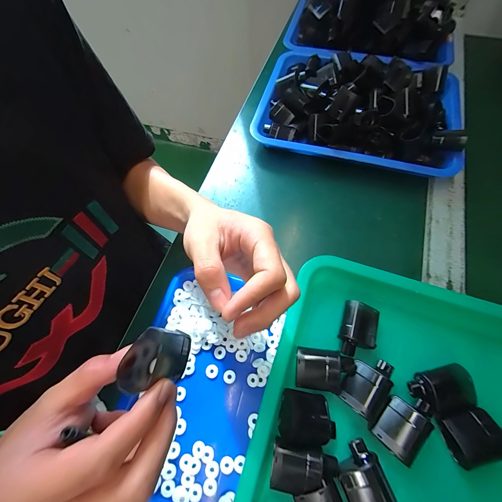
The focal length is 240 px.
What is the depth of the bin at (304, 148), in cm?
42.2
